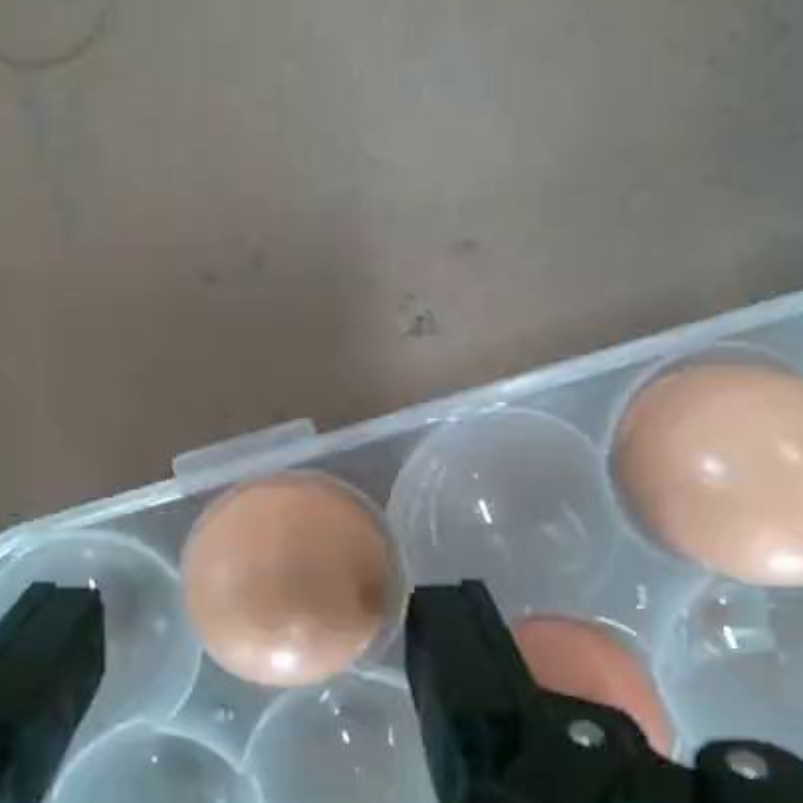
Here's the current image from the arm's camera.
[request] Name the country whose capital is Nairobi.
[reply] Kenya
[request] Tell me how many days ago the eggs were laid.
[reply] The photo can't show when the eggs were laid, so I can't tell.
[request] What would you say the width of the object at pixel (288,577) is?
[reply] 1.7in
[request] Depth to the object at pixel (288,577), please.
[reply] 5.7in
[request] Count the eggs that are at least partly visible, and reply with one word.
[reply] Three
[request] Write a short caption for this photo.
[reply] Gripper poised over an egg tray
